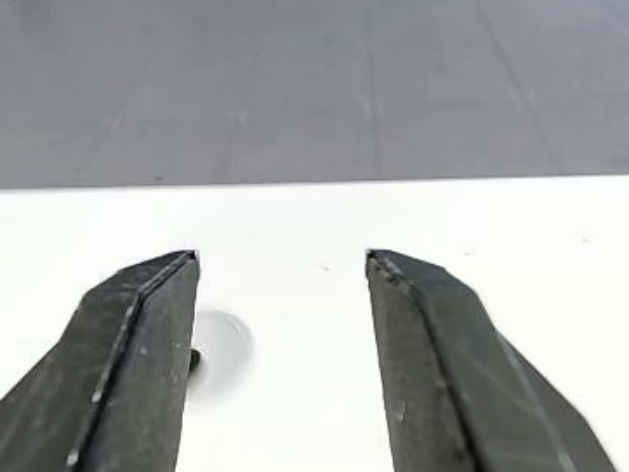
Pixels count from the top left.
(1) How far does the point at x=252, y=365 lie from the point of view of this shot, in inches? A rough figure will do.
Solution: 9in
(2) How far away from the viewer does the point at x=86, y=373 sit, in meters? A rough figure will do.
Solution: 0.06m
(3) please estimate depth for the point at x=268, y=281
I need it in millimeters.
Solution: 270mm
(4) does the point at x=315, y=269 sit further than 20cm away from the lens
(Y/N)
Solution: Y
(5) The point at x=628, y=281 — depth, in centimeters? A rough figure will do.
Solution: 26cm
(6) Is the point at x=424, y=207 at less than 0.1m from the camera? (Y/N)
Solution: N
